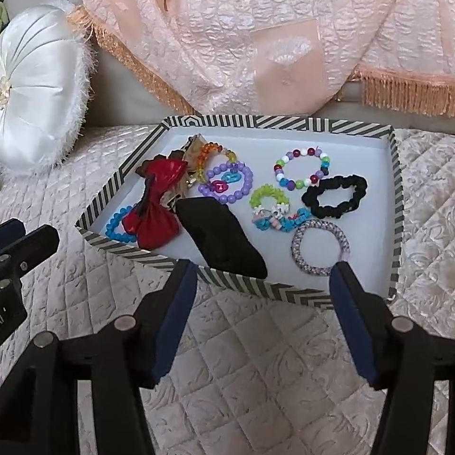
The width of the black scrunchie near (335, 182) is 2.6 in.
